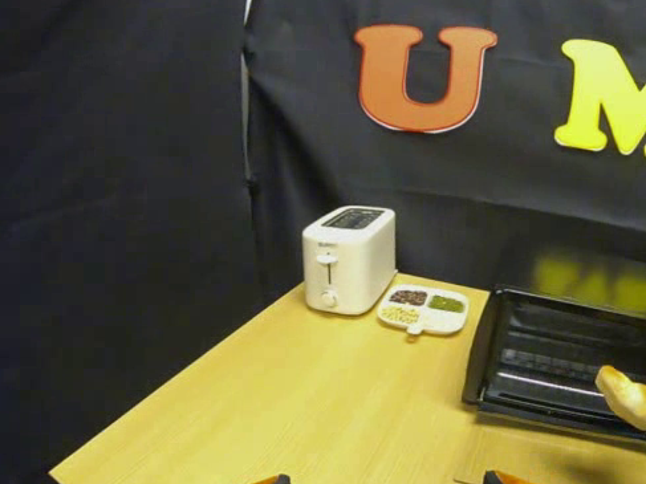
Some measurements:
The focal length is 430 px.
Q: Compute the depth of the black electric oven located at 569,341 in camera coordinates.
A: It's 18.1 in away.
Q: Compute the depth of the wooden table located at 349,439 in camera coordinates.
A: It's 16.2 in away.
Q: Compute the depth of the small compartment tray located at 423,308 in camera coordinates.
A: It's 26.3 in away.
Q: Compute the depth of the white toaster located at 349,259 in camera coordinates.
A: It's 25.3 in away.
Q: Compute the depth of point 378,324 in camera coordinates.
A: It's 25.6 in away.
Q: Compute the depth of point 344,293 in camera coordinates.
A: It's 26.2 in away.
